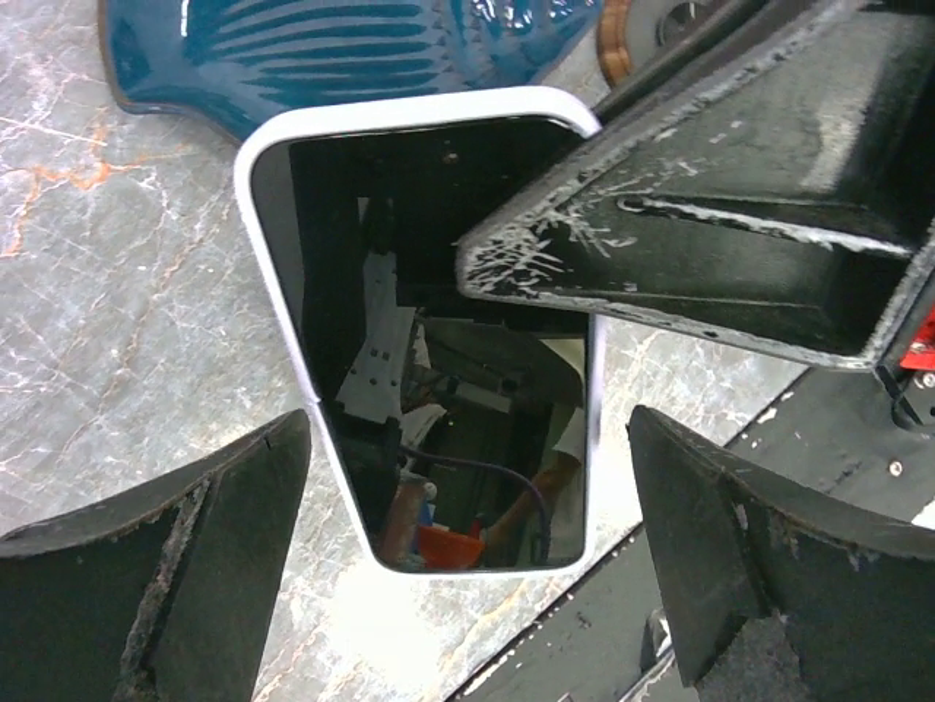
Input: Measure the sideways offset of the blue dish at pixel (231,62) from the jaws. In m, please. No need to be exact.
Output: Left by 0.11 meters.
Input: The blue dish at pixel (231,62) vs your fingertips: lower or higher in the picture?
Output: Higher.
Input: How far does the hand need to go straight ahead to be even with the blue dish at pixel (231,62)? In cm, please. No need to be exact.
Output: 18 centimeters.
